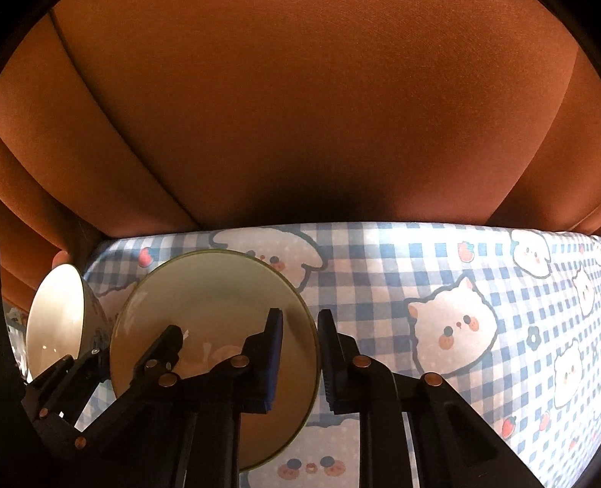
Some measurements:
Comparing the point at (470, 212) and the point at (469, 146), the smaller distance from the camera belongs to the point at (469, 146).
The estimated depth of the point at (207, 187) from the camera is 176mm.
The point at (413, 207) appears at a camera distance of 207mm.
Of the point at (346, 136) and the point at (211, 216), the lower depth value goes to the point at (346, 136).
The direct distance between the point at (207, 187) and the point at (333, 199) works out to 106mm.
From the viewpoint of this photo, the point at (333, 199) is 199mm away.
